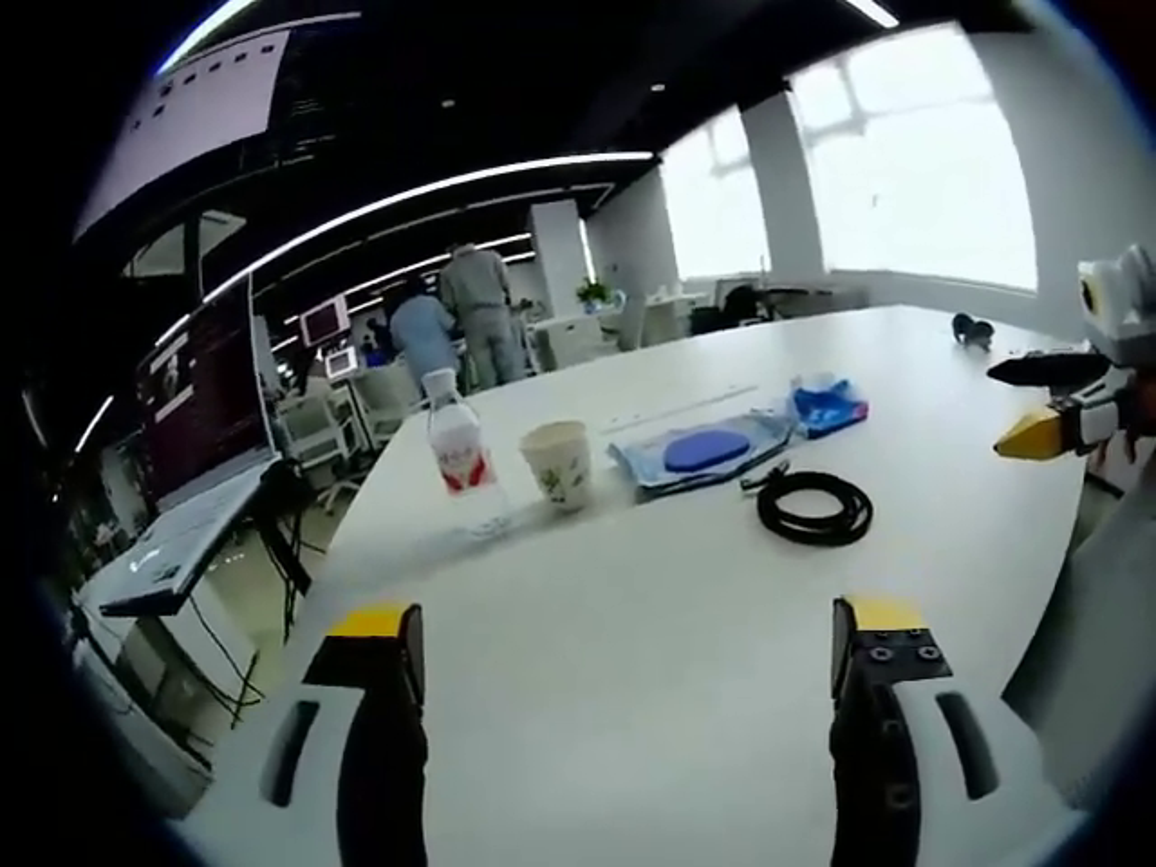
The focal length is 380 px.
the paper cup near (x=555, y=450) how wide
A: 12.5 centimetres B: 5.9 centimetres
B
Along whichever side is longest, how long is the paper cup near (x=555, y=450)?
A: 4.8 centimetres B: 2.4 centimetres C: 9.9 centimetres
C
